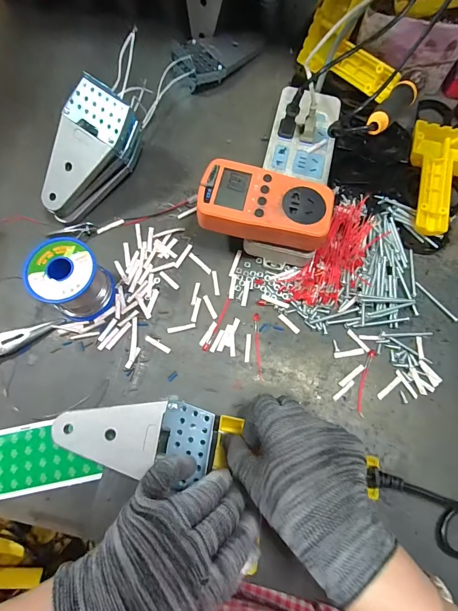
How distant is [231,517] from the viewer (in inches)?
9.57

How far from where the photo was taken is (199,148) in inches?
17.13

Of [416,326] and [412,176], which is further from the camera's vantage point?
[412,176]

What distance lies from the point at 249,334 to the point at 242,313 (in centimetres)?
2.5

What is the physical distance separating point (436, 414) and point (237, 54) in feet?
1.68

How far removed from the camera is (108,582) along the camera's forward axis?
22.3 centimetres

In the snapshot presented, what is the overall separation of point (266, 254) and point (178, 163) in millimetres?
173

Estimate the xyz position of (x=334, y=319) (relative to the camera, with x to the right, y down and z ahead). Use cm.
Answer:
(11.2, 1.5, 35.9)

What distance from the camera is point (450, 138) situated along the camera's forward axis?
41.8 centimetres

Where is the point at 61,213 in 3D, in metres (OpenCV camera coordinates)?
(-0.192, -0.105, 0.386)

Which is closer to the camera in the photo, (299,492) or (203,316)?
(299,492)

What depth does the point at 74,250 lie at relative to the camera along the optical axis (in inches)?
12.62

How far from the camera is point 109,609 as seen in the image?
0.712 feet

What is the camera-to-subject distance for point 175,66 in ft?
1.51

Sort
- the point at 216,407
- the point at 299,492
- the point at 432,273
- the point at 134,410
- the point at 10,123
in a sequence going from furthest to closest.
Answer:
1. the point at 10,123
2. the point at 432,273
3. the point at 216,407
4. the point at 134,410
5. the point at 299,492

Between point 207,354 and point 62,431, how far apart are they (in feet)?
0.48

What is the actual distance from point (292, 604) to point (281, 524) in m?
0.15

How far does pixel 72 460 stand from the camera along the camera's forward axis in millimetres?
319

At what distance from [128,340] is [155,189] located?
189 mm

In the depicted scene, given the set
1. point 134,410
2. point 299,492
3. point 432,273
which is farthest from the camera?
point 432,273

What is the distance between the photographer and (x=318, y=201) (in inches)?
12.84

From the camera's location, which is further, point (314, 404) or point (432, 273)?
point (432, 273)

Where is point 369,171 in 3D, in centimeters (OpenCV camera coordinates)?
(16.9, -16.1, 40.5)
